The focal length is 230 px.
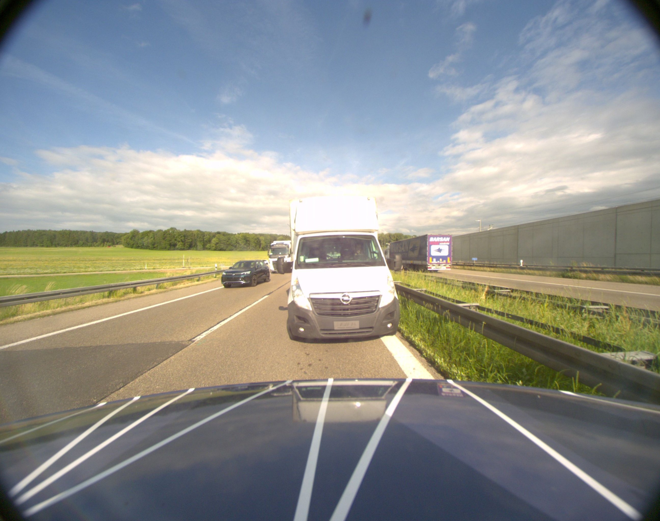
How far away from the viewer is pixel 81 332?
19.9ft

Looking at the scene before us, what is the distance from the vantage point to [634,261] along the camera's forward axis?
1872 cm

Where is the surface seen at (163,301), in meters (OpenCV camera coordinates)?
(-7.63, 1.73, 10.55)

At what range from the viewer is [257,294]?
11367 mm

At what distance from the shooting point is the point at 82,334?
5.80 metres

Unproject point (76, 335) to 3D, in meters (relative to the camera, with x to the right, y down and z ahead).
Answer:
(-6.33, 1.80, 5.76)

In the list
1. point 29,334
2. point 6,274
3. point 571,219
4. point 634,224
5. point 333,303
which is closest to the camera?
point 333,303

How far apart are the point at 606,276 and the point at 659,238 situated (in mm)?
6865

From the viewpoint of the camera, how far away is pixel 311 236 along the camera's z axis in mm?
4956

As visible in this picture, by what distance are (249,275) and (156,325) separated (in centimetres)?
732

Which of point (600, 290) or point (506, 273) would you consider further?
point (506, 273)

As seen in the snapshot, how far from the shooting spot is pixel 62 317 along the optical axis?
7870mm

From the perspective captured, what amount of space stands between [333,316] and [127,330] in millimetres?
5938

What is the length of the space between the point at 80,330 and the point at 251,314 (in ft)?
14.6

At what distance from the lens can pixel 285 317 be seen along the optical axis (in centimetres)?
391

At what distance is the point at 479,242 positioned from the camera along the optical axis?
37741 millimetres

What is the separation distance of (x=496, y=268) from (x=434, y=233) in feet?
31.9

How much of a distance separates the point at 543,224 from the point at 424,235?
14.8 meters

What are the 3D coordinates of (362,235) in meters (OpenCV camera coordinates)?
(0.66, -0.58, 4.96)

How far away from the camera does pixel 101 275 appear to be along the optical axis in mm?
43315

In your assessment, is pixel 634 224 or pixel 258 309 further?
pixel 634 224

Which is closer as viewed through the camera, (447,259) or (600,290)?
(600,290)

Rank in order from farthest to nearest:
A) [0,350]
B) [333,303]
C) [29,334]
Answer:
[29,334]
[0,350]
[333,303]
